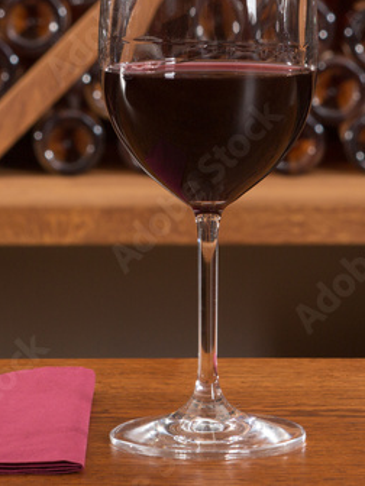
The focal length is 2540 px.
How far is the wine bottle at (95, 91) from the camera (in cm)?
287.2
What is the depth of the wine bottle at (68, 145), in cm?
284.3
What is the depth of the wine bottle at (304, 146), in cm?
283.9
